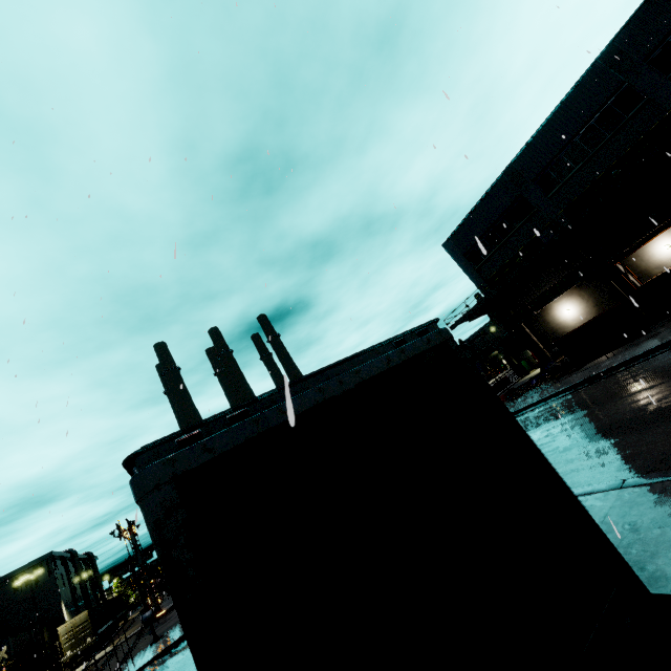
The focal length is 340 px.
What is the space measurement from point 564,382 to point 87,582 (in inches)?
4034

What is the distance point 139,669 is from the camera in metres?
16.1

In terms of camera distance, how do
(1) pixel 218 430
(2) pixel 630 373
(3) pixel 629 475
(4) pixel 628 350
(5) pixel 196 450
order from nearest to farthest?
(5) pixel 196 450 < (1) pixel 218 430 < (3) pixel 629 475 < (2) pixel 630 373 < (4) pixel 628 350

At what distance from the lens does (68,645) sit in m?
33.3

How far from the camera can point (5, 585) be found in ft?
172

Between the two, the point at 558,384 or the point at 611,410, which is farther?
the point at 558,384

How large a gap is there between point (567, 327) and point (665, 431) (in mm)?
22342

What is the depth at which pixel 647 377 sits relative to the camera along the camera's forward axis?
11938 mm

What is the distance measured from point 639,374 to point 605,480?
27.5 ft

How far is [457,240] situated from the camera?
105ft

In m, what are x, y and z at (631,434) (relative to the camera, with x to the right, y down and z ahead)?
(7.49, 2.51, 8.48)

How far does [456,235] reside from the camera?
3198 centimetres

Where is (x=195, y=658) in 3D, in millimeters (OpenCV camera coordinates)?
(-624, 1441, 1495)

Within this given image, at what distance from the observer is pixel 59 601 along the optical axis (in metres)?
53.4

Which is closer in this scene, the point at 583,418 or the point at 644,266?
the point at 583,418

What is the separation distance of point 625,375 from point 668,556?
1268 cm

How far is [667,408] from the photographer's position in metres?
8.66

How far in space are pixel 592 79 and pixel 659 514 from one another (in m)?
28.0

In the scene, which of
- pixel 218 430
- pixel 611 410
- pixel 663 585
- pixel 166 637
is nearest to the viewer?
pixel 218 430

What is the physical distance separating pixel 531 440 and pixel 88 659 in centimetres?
5188

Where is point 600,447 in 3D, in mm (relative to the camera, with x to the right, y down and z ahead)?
(7028, 2964, 8906)

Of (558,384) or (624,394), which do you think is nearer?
(624,394)

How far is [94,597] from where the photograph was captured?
249 ft
